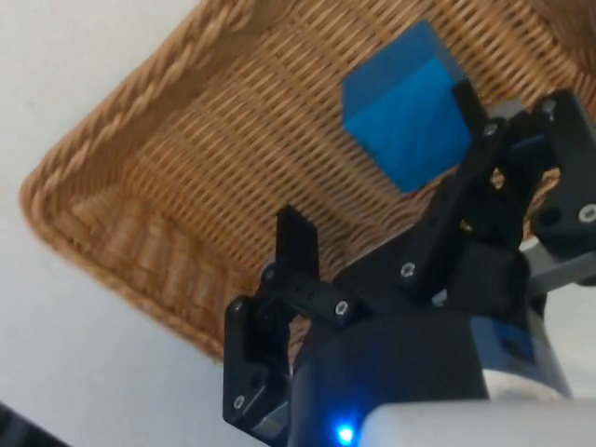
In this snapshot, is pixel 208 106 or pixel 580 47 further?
pixel 208 106

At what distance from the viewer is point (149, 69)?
25.1 cm

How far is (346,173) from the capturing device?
335 millimetres

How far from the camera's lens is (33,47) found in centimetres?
31.2

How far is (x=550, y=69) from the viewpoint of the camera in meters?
0.29

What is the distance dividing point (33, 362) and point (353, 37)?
39.5 centimetres

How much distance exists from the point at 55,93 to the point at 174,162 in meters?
0.08

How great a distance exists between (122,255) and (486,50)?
9.13 inches

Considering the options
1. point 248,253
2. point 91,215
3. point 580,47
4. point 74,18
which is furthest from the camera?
point 248,253

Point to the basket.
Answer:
[140, 121]

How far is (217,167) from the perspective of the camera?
337 millimetres

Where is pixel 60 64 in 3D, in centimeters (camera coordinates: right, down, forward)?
(-13.3, -9.4, 31.7)

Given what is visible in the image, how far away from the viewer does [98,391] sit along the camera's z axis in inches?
20.37

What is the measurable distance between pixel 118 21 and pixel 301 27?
9.7cm

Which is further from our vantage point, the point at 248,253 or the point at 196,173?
the point at 248,253

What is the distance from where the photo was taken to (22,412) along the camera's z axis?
55.2 centimetres

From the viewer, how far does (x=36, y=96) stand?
0.33 meters

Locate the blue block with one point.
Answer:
(407, 119)

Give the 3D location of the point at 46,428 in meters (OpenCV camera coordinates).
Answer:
(-0.252, 0.194, 0.567)
